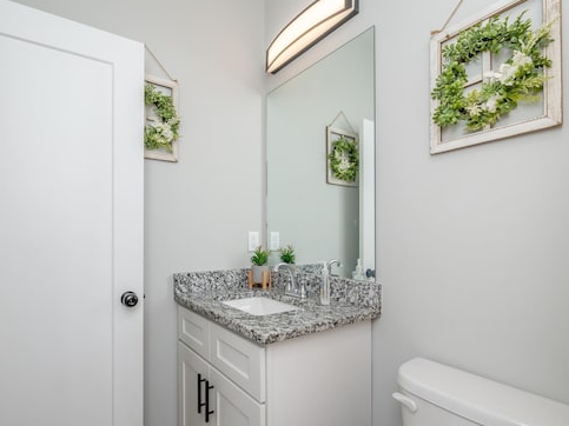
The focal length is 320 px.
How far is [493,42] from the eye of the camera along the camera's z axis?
3.42 ft

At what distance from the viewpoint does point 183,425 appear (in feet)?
5.01

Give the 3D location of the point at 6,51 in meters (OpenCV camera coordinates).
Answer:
(-1.00, -0.58, 1.11)

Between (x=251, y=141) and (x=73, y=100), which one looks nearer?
(x=73, y=100)

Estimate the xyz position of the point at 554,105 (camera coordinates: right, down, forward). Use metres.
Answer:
(0.71, -0.28, 0.93)

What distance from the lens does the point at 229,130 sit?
6.05 feet

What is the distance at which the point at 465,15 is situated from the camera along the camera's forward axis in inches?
44.4

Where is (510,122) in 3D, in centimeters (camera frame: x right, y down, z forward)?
(65, -26, 101)

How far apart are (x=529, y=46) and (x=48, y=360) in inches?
74.5

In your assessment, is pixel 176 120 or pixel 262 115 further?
pixel 262 115

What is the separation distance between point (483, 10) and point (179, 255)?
5.06 ft

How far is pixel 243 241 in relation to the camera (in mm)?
1878

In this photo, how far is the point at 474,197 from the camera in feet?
3.56

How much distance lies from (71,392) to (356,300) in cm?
122

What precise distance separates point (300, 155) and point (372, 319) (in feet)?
3.01

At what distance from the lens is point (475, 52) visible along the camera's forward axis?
1.08 metres

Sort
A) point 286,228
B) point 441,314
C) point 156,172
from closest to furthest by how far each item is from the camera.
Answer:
point 441,314 → point 156,172 → point 286,228

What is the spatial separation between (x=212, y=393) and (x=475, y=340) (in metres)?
0.98

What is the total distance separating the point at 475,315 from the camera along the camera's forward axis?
42.2 inches

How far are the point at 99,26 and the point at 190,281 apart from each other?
4.21 feet

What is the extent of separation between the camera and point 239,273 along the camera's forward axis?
1827 mm

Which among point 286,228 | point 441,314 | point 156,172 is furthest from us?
point 286,228

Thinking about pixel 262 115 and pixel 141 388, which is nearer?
pixel 141 388
